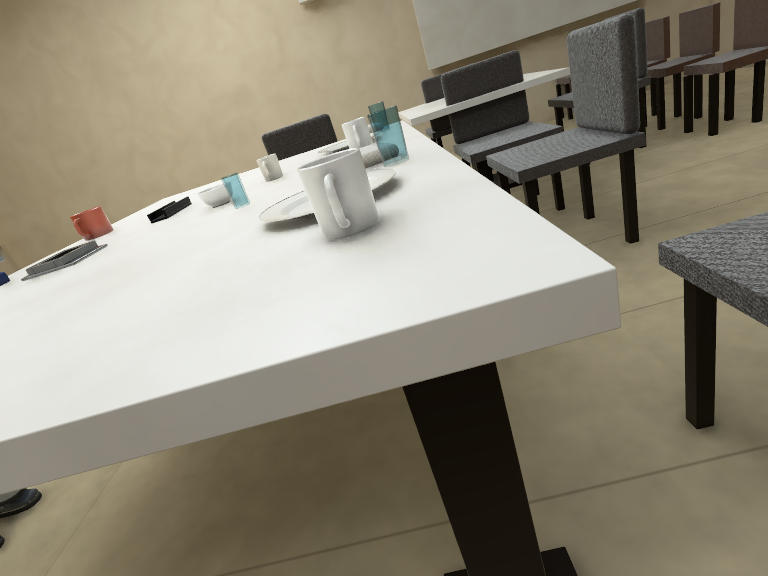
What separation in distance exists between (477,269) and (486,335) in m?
0.065

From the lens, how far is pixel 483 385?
1.472 ft

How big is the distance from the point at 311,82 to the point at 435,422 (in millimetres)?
5173

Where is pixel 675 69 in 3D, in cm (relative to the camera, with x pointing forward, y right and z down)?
(312.6, 212.8, -159.5)

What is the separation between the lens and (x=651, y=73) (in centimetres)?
329.5

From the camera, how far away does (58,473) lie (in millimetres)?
348

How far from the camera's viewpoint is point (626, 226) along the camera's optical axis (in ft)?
6.077

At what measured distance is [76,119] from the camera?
4986mm

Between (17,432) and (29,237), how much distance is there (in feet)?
22.258

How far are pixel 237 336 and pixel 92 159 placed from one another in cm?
608.6

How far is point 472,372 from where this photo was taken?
44.2 cm

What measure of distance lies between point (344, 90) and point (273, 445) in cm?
453.3

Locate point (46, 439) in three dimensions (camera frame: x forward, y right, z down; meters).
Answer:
(0.333, -0.263, 0.118)

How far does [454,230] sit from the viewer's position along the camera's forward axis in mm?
452

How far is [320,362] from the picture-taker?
0.313 m

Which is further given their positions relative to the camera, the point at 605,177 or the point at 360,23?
the point at 360,23

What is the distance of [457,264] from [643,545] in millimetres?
795

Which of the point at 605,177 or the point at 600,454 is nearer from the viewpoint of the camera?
the point at 600,454

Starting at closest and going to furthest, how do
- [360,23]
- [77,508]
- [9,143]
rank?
1. [77,508]
2. [360,23]
3. [9,143]

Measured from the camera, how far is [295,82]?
4902mm

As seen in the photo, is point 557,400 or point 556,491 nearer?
point 556,491

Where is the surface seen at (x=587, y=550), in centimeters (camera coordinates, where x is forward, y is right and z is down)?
(83.1, 39.5, 50.9)

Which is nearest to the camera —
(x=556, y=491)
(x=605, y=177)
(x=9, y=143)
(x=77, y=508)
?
(x=556, y=491)
